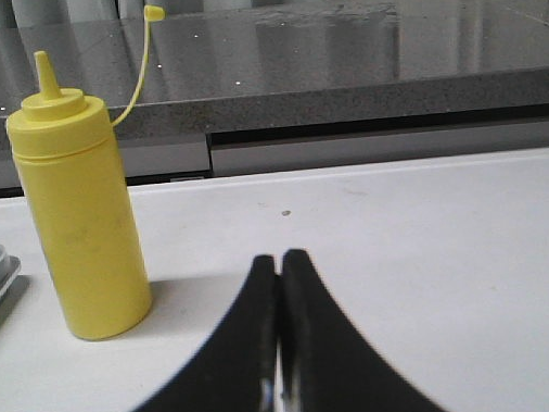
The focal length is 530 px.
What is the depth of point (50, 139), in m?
0.319
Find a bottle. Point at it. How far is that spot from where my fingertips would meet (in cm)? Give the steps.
Where the fingertips would meet: at (293, 293), depth ≈ 11.7 cm
Bottle: at (67, 159), depth ≈ 32.5 cm
Ahead = object depth - fingertip depth = 32.5 - 11.7 = 20.8 cm
Right of the fingertips ≈ -13.1 cm
Down from the fingertips ≈ -2.4 cm
Distance = sqrt(ahead^2 + right^2 + down^2) = sqrt(20.8^2 + (-13.1)^2 + (-2.4)^2) = 24.7 cm
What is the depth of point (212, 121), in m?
0.578
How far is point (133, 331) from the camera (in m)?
0.391
